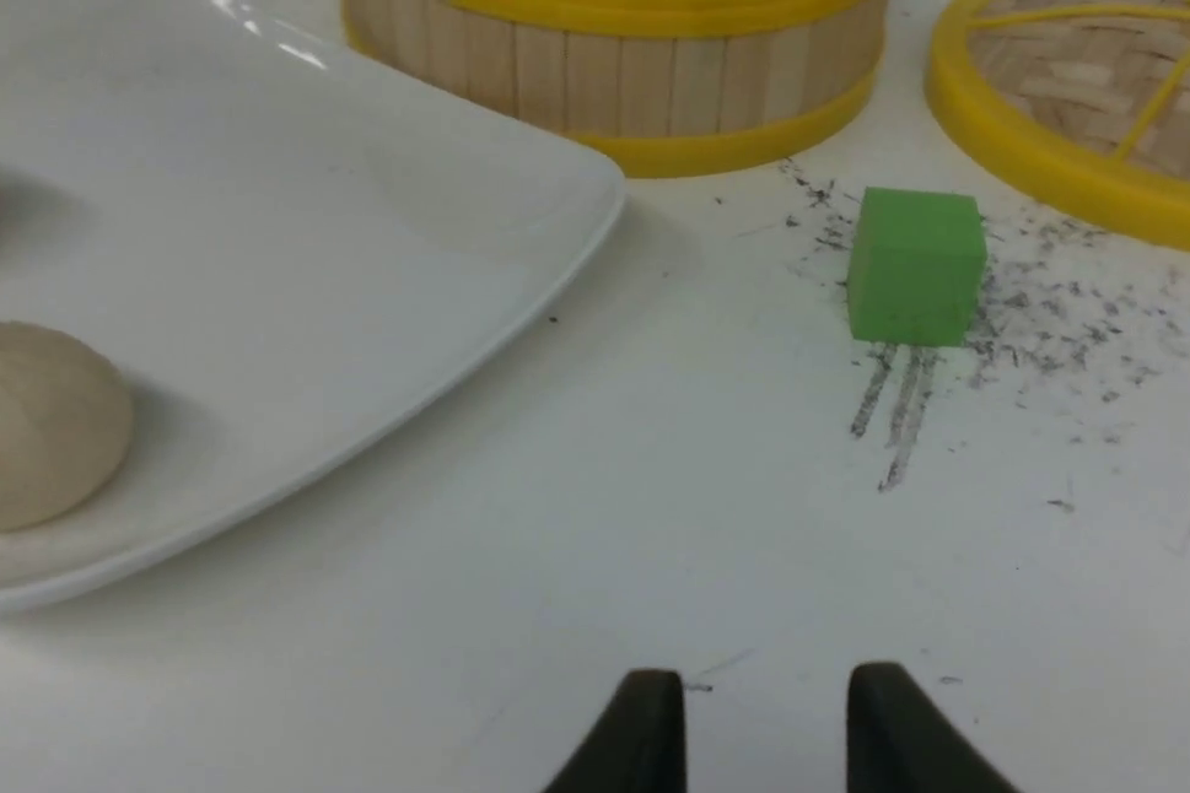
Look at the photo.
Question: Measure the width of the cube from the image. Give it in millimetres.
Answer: 39mm.

